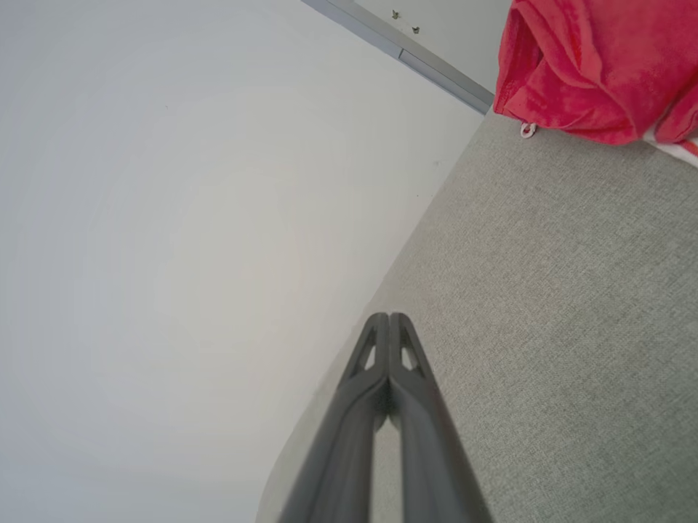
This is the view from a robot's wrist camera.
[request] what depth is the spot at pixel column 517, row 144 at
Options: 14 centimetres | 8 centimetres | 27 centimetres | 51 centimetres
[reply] 27 centimetres
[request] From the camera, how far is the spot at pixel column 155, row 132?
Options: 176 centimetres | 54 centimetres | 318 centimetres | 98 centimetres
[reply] 54 centimetres
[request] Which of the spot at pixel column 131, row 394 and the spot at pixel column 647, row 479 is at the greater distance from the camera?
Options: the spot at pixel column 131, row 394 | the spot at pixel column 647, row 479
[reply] the spot at pixel column 131, row 394
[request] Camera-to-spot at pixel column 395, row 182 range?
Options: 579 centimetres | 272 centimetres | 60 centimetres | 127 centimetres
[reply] 60 centimetres
